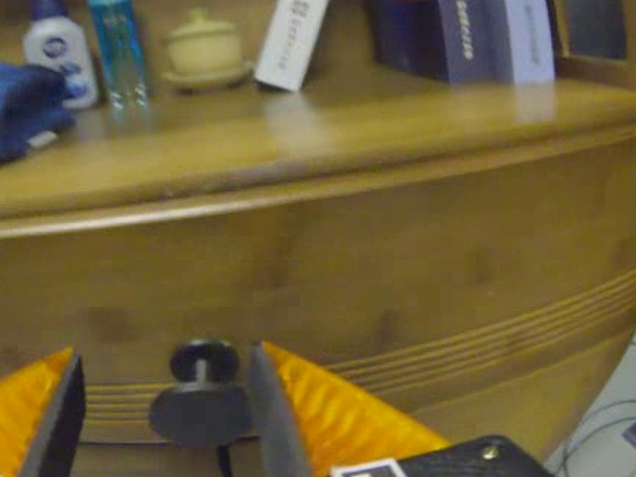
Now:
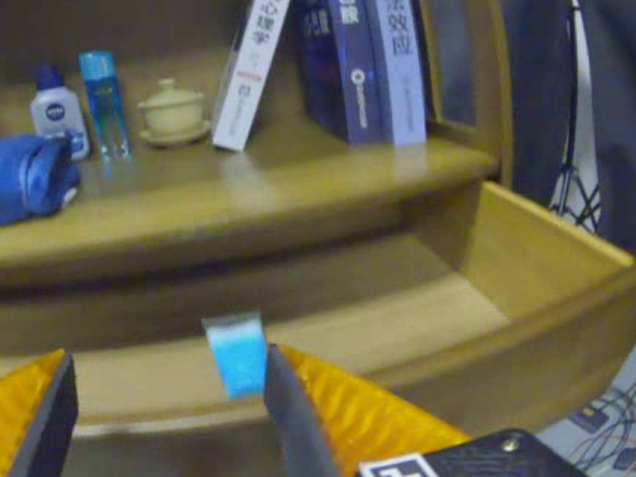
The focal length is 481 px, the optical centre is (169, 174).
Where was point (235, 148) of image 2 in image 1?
[287, 87]
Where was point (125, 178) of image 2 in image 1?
[138, 128]
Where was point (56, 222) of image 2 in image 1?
[10, 172]
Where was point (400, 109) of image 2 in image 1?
[519, 32]
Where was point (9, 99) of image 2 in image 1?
[6, 38]
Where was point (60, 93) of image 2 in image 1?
[62, 24]
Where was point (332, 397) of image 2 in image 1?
on the gripper
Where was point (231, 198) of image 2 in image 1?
[271, 142]
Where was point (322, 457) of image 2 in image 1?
on the gripper
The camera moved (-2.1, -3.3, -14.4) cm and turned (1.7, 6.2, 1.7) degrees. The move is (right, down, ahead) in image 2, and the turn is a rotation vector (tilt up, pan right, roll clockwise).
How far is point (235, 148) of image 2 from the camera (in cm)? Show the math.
In image 1: (287, 87)
Lens distortion: too large to triangulate
Estimated depth ≈ 49.7 cm
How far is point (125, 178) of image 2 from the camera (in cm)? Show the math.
In image 1: (138, 128)
Lens distortion: too large to triangulate
Estimated depth ≈ 46.8 cm
